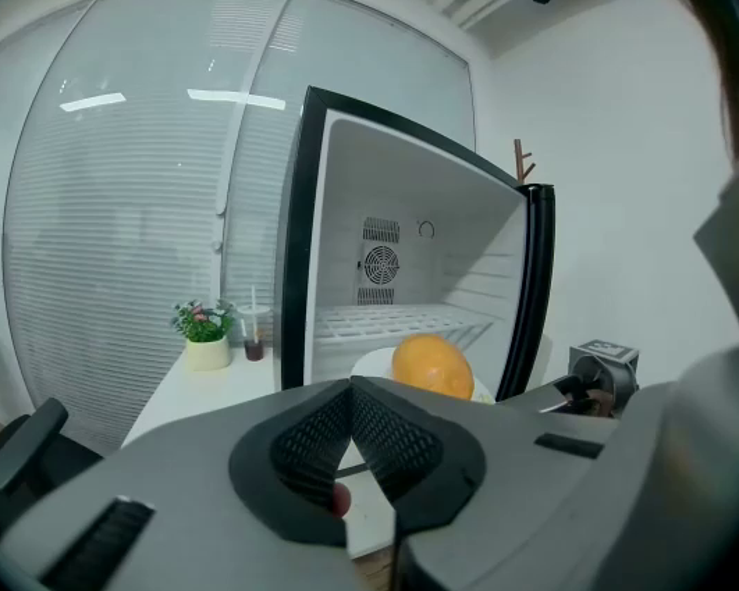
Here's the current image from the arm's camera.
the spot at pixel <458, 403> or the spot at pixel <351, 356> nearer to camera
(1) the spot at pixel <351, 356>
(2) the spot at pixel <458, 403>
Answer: (2)
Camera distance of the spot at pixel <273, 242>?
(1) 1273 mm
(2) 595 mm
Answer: (2)
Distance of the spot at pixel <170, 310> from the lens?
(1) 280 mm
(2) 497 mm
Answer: (2)
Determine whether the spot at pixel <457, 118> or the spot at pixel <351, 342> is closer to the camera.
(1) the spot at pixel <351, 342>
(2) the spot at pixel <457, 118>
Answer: (1)
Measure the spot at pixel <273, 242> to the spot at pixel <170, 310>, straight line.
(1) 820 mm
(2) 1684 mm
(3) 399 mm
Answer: (3)
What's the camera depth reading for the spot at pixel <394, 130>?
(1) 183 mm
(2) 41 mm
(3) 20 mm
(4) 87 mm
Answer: (1)
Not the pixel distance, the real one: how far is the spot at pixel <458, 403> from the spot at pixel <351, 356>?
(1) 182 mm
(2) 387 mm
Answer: (2)
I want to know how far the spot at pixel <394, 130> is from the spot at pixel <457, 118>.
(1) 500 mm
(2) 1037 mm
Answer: (2)
